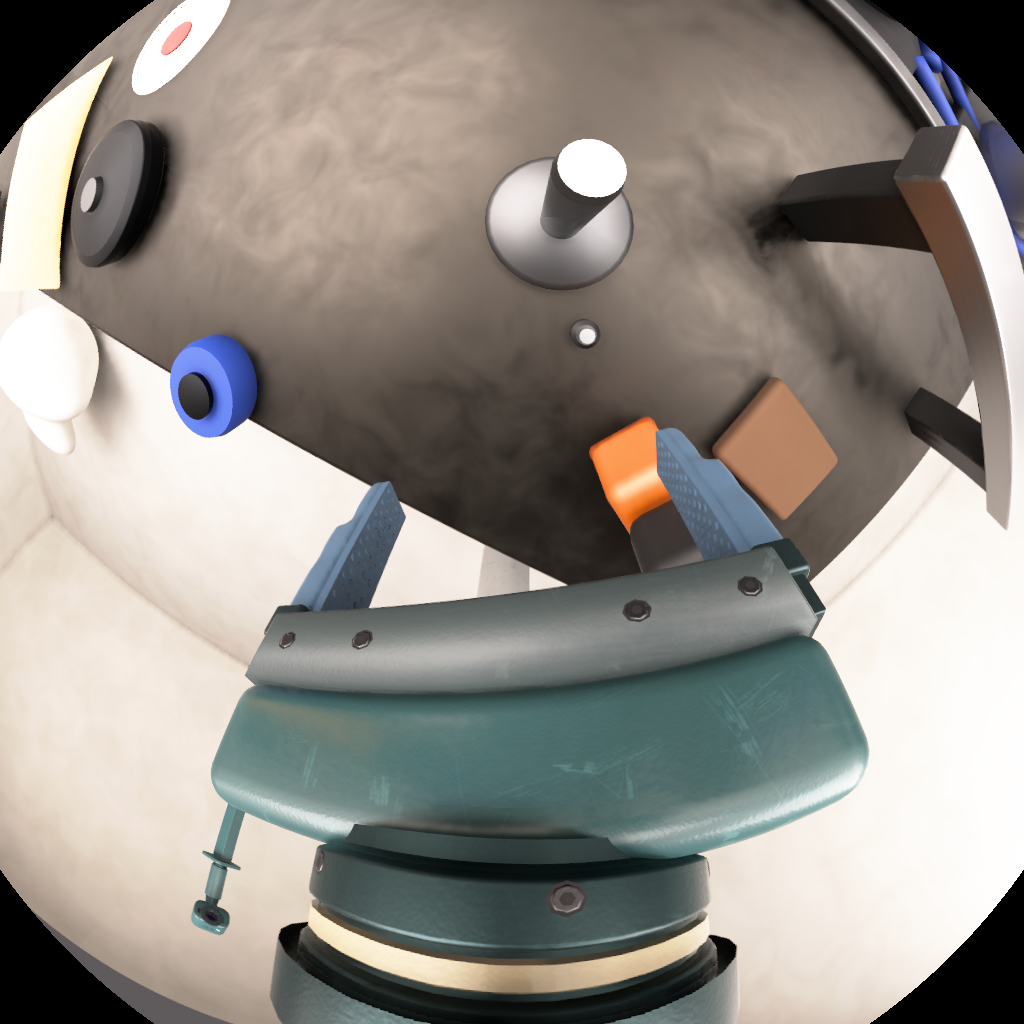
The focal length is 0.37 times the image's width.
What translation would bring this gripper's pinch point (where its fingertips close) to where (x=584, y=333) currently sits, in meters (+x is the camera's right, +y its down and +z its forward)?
(0.050, -0.119, 0.105)

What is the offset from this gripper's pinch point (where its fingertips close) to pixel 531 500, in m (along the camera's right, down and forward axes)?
(0.015, 0.004, 0.213)

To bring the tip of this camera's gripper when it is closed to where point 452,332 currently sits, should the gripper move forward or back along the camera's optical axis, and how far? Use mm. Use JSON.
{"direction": "forward", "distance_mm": 124}

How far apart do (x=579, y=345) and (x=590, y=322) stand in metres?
0.021

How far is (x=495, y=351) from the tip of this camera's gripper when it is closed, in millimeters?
176

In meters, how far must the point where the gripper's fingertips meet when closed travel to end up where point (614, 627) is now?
0.102

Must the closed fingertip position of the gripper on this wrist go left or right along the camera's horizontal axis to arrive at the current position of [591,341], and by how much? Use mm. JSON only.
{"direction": "right", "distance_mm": 56}

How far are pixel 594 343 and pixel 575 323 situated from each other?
2.2cm

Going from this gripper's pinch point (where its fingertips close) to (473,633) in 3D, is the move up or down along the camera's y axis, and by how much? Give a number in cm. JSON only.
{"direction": "down", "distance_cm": 3.6}

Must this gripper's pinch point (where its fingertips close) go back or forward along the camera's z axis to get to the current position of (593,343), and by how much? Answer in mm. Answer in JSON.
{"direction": "forward", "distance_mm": 115}

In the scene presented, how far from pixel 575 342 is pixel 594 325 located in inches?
0.80

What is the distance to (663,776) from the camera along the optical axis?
35 millimetres

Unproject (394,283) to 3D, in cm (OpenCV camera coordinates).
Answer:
(-9.3, -18.2, 25.1)

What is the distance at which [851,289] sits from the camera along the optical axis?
210 millimetres

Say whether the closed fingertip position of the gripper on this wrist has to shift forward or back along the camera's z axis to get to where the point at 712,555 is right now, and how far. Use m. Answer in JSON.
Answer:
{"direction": "back", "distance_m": 0.056}

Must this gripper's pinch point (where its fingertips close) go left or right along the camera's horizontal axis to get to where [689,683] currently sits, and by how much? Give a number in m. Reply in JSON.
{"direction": "right", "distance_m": 0.020}

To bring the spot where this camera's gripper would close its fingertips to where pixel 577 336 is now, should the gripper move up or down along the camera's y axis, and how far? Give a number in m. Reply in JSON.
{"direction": "up", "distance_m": 0.119}

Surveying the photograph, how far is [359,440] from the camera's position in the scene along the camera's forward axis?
1.093 feet

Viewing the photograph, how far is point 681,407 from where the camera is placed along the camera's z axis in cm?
30.3

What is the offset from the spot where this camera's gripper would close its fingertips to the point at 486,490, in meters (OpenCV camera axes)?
(-0.029, -0.006, 0.209)
